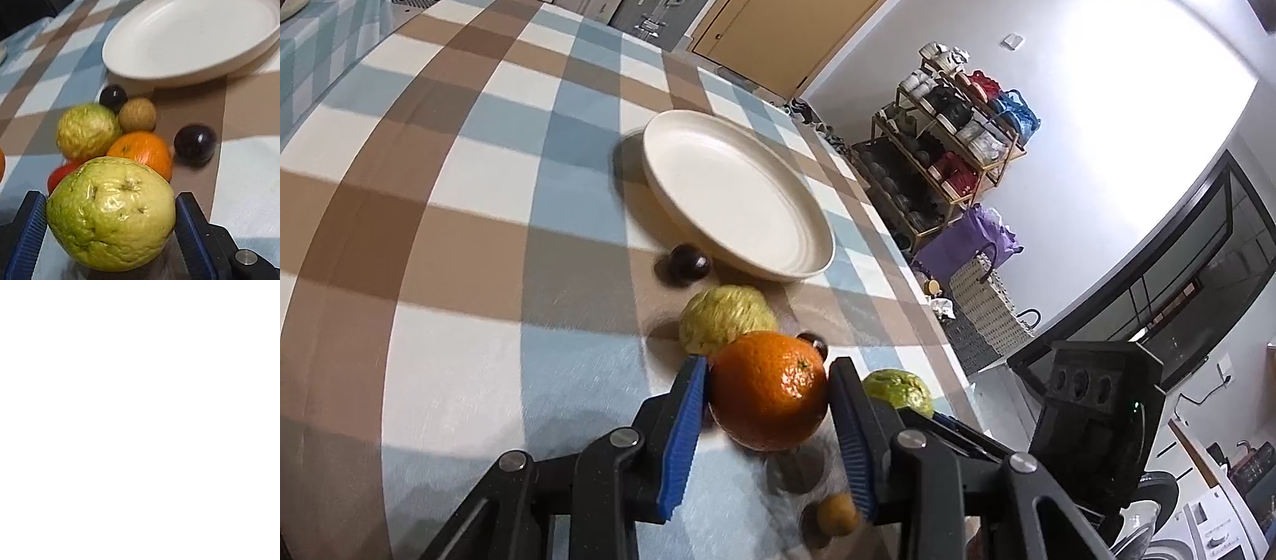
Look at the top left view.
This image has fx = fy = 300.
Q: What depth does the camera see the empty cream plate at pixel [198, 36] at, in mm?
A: 282 mm
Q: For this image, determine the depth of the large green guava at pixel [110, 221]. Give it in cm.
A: 10.6 cm
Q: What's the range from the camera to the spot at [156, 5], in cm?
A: 34.2 cm
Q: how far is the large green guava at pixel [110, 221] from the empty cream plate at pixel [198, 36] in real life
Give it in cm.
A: 23.1 cm
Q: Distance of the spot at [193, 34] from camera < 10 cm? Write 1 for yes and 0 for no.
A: 0
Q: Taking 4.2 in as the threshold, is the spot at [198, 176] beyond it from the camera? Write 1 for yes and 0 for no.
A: 1
